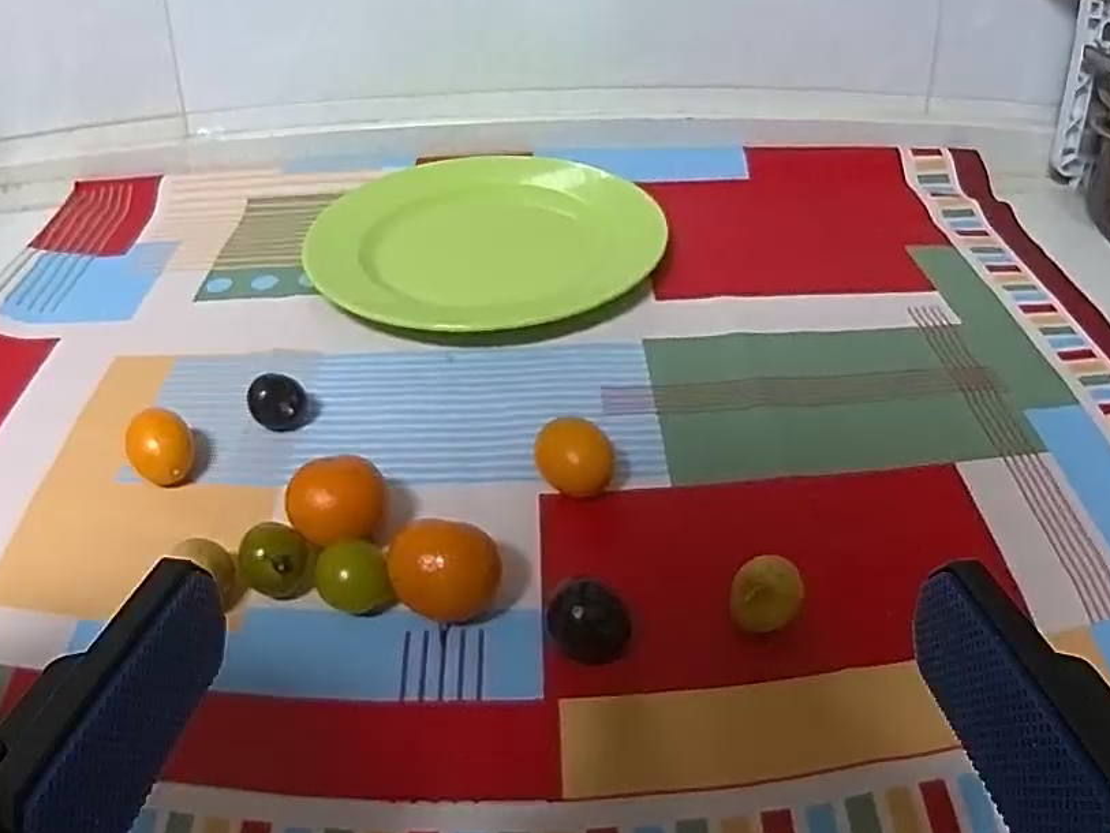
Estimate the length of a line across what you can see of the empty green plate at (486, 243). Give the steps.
Physical span ≈ 21.8 cm
Edge pixels: (300, 259), (668, 231)
Apparent span = sqrt((668 - 300)^2 + (259 - 231)^2) = 369 px
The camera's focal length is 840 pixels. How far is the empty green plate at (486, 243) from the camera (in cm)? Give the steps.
Distance from the camera = focal length * physical span / apparent span = 840 * 21.8 / 369 = 49.6 cm
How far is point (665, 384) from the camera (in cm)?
40.6
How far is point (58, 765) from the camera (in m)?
0.062
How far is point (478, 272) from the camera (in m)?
0.489
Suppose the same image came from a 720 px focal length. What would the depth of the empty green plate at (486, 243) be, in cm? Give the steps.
Distance from the camera = focal length * physical span / apparent span = 720 * 21.8 / 369 = 42.5 cm
